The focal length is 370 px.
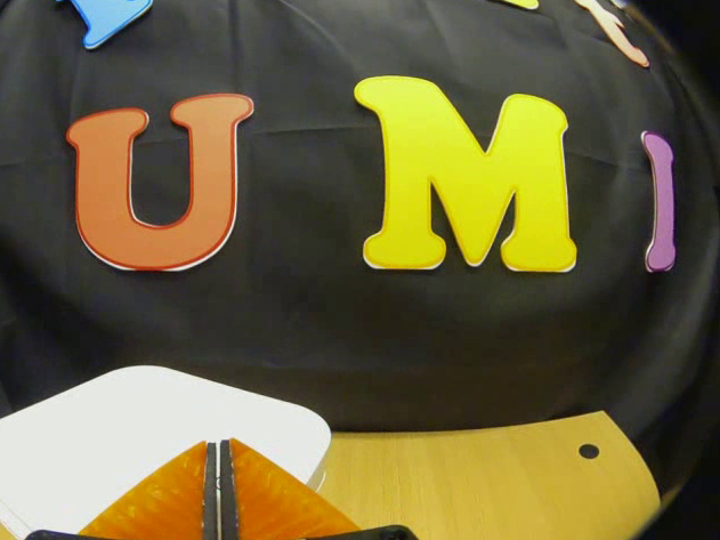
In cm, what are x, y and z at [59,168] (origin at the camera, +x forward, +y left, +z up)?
(40.7, 44.5, 19.9)

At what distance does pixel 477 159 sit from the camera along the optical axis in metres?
0.461

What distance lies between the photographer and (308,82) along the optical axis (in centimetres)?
44.6

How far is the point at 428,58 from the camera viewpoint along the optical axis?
0.453m

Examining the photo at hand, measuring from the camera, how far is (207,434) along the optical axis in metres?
0.178

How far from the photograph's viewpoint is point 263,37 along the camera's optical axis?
43.9 centimetres

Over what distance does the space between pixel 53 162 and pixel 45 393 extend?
49.1 centimetres

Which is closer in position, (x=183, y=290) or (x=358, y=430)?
(x=183, y=290)

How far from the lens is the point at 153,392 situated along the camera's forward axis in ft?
0.690

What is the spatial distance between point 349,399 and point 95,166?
553 mm

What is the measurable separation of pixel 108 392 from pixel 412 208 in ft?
1.325

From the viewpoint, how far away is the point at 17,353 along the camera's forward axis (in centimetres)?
42.7

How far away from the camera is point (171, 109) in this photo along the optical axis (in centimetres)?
42.8

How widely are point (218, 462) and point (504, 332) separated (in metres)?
0.471

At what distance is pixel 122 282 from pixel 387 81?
49.8 centimetres

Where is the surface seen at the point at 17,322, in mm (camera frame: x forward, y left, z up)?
(425, 590, -101)

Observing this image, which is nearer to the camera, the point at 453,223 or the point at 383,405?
the point at 453,223

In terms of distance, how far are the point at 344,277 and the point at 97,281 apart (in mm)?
357

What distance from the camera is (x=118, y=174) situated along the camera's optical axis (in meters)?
0.422

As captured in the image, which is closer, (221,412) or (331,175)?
(221,412)

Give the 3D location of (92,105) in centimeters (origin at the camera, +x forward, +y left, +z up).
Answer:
(40.9, 38.5, 31.6)
